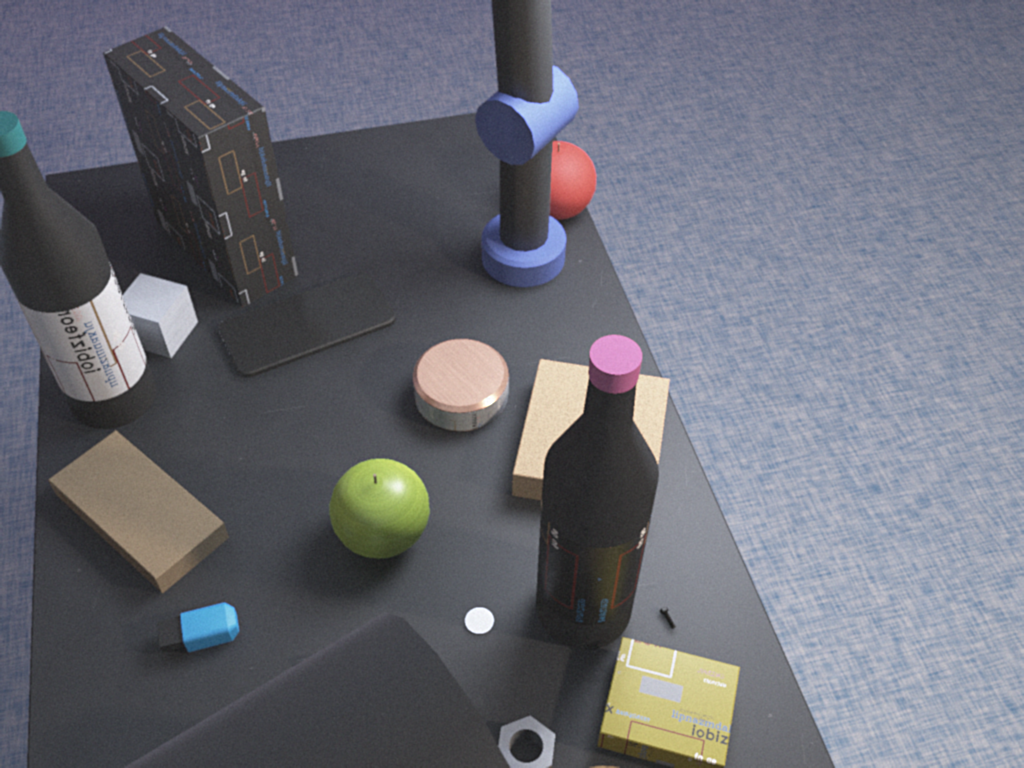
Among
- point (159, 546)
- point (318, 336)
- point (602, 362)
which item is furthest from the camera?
point (318, 336)

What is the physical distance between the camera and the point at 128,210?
3.757 feet

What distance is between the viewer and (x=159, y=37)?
39.04 inches

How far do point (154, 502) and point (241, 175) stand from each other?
11.59 inches

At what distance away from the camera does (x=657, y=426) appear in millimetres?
928

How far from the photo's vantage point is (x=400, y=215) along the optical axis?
114.5 centimetres

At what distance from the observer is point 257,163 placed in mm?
960

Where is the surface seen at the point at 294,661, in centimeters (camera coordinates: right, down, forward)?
(-16.5, 21.1, 82.3)

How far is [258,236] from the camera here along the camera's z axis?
1014 millimetres

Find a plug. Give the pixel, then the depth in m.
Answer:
(198, 628), 0.818 m

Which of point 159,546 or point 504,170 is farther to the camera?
point 504,170

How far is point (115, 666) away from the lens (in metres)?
0.819

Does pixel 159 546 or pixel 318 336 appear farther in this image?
pixel 318 336

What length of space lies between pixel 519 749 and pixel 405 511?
195 mm

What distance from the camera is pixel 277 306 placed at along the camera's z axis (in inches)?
41.23

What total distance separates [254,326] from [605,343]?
0.502 meters

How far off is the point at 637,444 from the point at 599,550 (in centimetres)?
8.6

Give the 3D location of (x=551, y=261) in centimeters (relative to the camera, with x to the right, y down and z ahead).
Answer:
(3.9, -12.0, 106.0)
